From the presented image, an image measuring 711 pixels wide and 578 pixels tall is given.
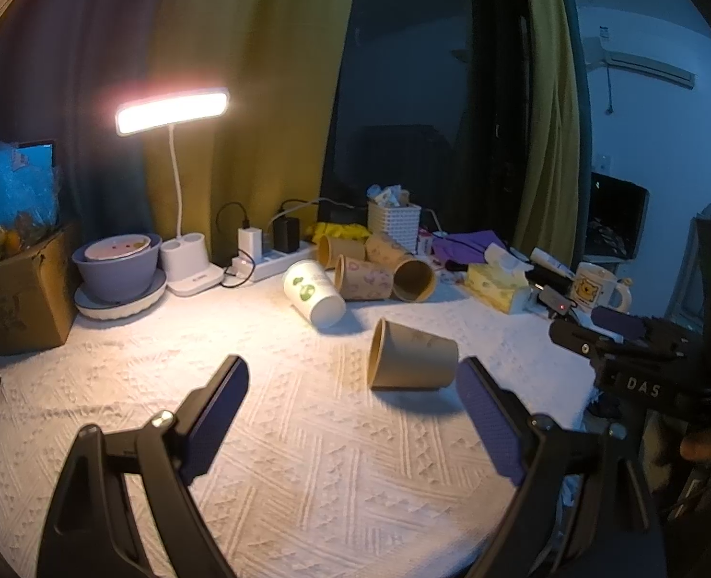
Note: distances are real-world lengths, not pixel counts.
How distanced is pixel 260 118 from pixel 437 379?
1.670ft

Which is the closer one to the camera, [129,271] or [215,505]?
[215,505]

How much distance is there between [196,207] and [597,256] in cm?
151.5

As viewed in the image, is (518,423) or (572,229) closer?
(518,423)

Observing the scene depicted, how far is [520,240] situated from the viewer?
1084mm

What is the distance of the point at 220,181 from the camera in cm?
47.8

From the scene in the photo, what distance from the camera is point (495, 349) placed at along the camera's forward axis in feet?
1.184

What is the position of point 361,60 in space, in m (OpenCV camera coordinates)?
(0.018, -0.627, 0.629)

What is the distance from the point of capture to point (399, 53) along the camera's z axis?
0.717m

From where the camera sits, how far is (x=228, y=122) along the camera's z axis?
0.429 meters

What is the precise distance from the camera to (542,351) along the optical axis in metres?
0.353

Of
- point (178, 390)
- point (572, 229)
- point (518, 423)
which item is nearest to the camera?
point (518, 423)

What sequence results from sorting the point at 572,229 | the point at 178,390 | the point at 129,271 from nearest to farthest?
the point at 178,390 < the point at 129,271 < the point at 572,229

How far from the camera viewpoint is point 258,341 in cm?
34.6

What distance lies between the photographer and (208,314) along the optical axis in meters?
0.386

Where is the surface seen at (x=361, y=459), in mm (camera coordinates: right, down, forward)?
(5, 140, 211)

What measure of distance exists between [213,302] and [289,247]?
20.5 centimetres

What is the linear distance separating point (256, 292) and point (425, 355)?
306 mm

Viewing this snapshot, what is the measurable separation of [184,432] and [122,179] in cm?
50.2

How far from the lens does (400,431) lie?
0.241m

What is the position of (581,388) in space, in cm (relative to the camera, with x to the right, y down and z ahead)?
(29.1, 13.0, 27.9)

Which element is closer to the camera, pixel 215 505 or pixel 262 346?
pixel 215 505

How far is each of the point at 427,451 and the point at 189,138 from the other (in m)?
0.534
